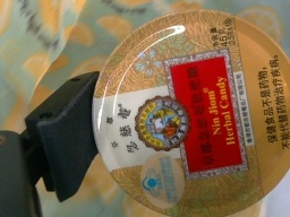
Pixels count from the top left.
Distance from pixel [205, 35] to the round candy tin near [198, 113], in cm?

2.3 centimetres

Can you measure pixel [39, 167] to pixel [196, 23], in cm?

6.2 centimetres

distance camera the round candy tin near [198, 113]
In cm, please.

7.2 centimetres

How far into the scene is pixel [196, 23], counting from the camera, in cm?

7.1 centimetres

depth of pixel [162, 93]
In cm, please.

7.3 centimetres

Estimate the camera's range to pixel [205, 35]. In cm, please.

7.0 centimetres

